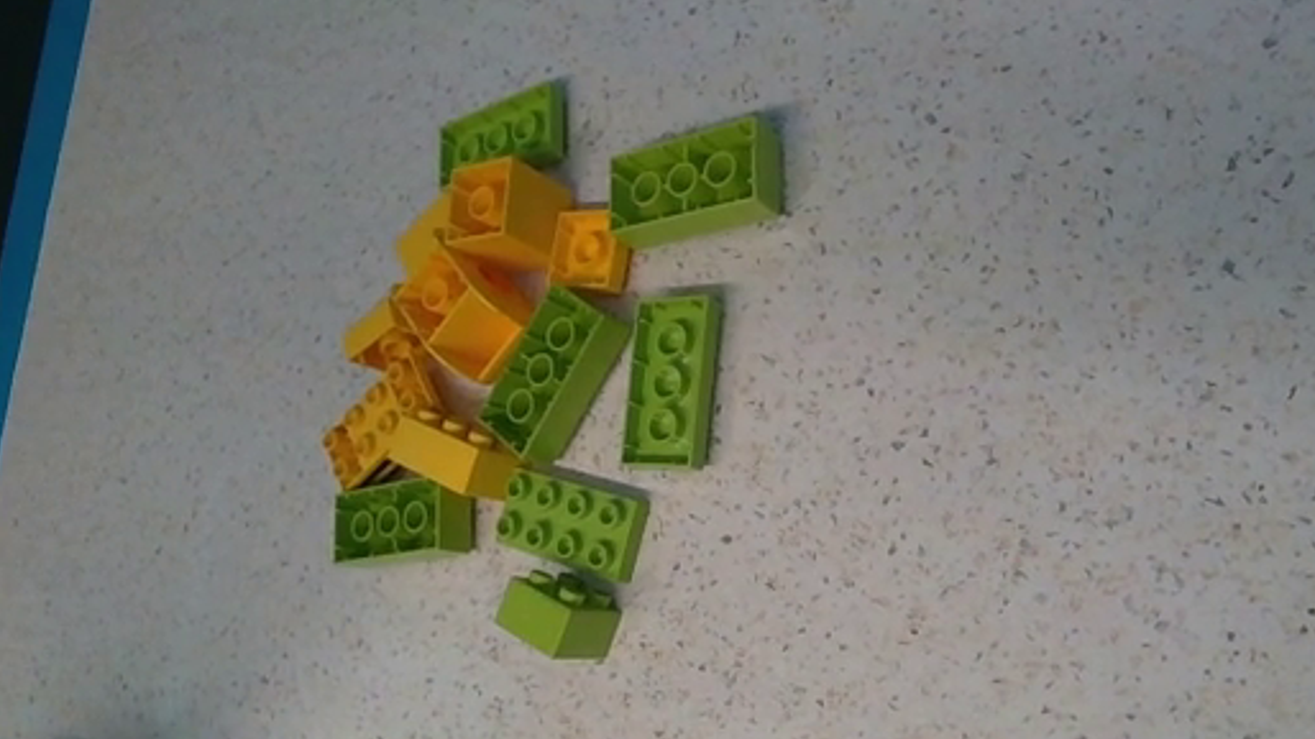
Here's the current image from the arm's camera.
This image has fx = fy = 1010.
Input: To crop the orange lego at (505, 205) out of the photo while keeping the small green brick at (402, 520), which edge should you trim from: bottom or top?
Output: Top.
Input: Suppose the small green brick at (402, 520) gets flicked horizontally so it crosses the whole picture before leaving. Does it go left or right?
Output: Right.
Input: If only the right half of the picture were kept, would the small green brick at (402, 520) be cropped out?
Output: Yes.
